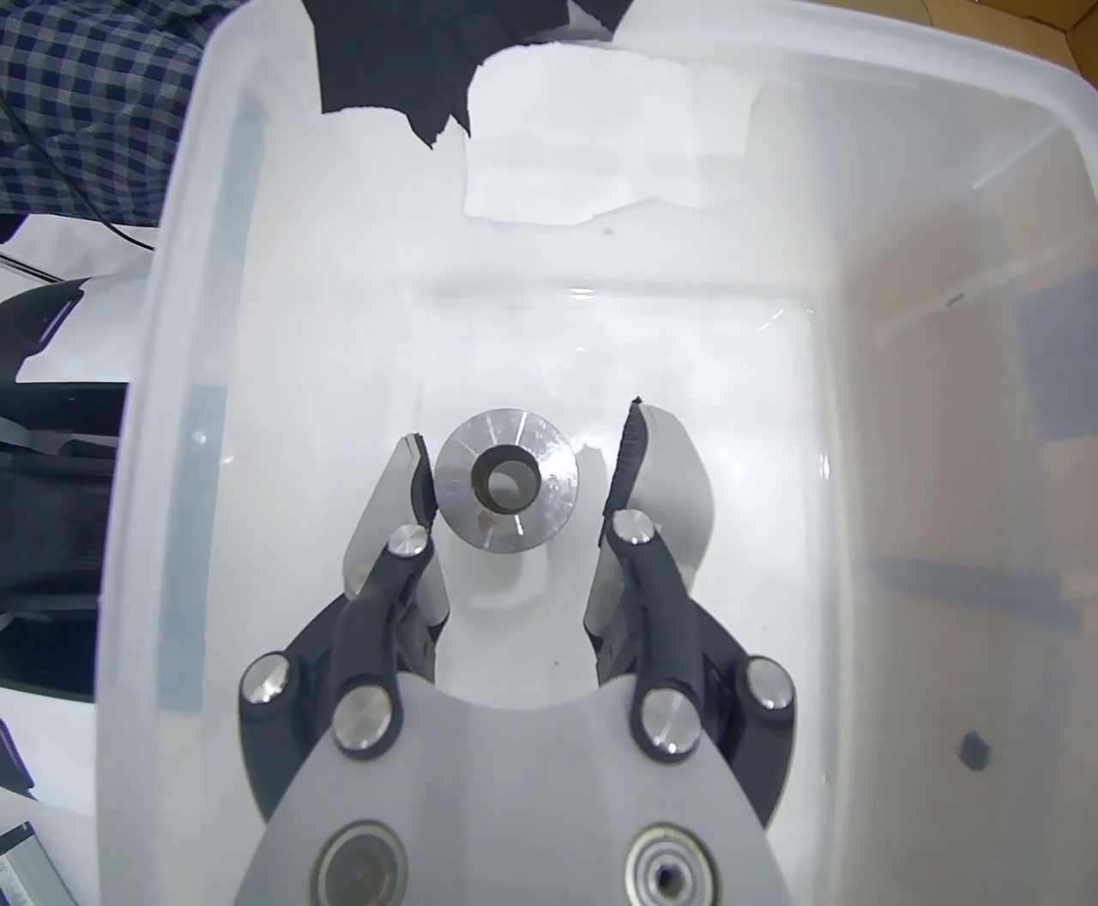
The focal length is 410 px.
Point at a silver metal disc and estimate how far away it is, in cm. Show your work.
Pixel: (504, 473)
Edges: (506, 408), (506, 552)
Size in pixels = 552 - 408 = 144 px
Real size ≈ 3.7 cm
Depth = focal length · real size / size in pixels = 410 · 3.7 / 144 = 10.5 cm
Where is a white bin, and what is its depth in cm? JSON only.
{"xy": [871, 341], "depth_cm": 14.3}
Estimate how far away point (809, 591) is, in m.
0.152
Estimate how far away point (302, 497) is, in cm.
15.2
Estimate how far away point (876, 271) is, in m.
0.138
